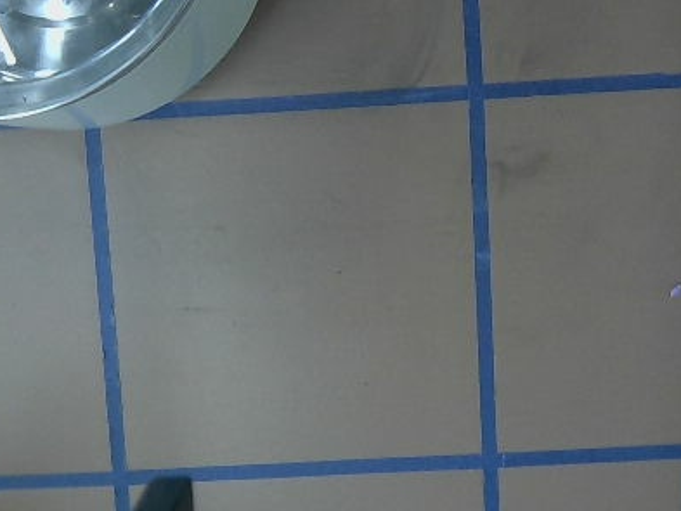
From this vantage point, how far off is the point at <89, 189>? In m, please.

0.518

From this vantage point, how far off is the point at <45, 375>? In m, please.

0.543

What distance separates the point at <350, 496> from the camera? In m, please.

0.543

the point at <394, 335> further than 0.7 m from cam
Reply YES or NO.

NO

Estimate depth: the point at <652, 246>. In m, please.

0.499

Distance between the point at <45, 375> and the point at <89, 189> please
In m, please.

0.127

